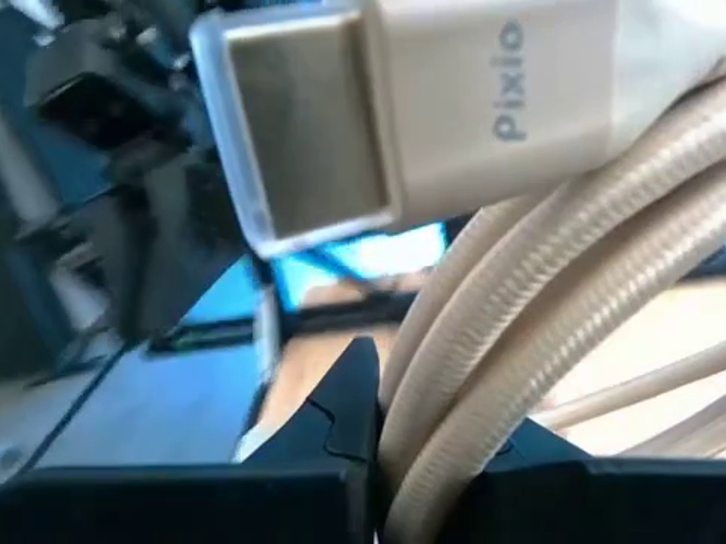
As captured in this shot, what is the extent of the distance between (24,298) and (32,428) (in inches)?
27.16

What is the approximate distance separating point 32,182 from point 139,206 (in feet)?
9.266

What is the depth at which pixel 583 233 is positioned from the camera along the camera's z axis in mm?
59

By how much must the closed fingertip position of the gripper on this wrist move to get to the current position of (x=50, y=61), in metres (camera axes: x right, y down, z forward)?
(-0.147, -0.113, 0.103)

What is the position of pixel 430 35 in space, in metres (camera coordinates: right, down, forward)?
(0.007, -0.025, 0.051)

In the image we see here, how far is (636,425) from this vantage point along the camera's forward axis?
57.1cm

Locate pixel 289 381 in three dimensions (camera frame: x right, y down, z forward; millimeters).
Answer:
(-117, 174, 772)

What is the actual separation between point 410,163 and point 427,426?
0.036m

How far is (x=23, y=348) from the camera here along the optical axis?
8.365 ft

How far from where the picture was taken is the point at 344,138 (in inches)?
2.05

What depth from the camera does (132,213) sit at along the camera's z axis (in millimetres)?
241

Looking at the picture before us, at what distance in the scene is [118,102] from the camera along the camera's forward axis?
218mm

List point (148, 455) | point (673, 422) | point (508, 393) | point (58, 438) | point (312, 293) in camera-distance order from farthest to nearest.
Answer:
point (58, 438) > point (148, 455) > point (312, 293) > point (673, 422) > point (508, 393)

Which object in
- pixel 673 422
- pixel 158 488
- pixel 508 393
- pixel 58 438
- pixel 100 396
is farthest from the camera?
pixel 100 396

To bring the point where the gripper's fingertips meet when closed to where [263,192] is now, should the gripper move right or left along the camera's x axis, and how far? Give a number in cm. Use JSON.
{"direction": "left", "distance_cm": 1.7}

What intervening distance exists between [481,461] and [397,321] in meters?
0.794

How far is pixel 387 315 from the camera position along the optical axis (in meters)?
0.856

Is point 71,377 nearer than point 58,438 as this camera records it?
No

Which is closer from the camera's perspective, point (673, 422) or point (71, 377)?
point (673, 422)

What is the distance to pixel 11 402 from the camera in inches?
93.86

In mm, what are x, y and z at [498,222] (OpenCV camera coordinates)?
(19, -7, 70)

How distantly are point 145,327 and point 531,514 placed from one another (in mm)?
206

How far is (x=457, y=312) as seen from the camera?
6.5 centimetres

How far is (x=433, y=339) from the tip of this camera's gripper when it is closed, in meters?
0.043

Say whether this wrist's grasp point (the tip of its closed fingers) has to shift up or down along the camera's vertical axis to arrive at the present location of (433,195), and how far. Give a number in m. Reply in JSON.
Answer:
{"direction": "up", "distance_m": 0.027}

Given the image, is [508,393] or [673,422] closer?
[508,393]

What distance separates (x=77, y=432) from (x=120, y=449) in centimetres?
29.9
